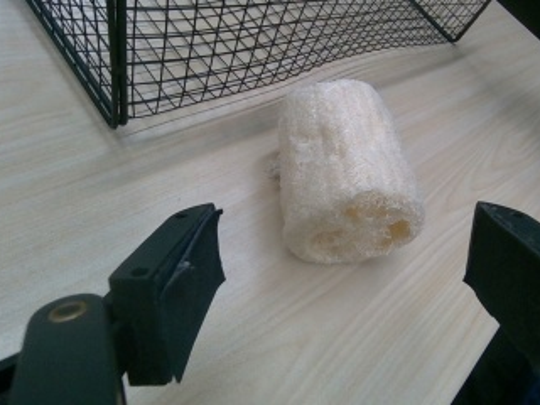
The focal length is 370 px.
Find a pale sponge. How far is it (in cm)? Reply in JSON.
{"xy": [351, 206], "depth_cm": 14.7}
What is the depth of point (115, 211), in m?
0.17
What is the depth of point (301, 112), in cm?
17.8
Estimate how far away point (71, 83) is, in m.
0.19
